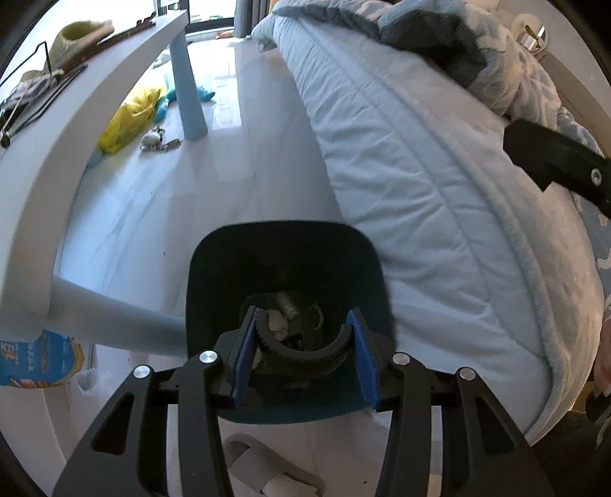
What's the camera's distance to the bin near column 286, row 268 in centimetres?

38.9 cm

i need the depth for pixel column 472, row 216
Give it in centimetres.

16.6 cm

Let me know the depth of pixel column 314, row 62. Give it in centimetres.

40.0 cm

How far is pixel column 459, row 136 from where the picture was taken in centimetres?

16.9 cm

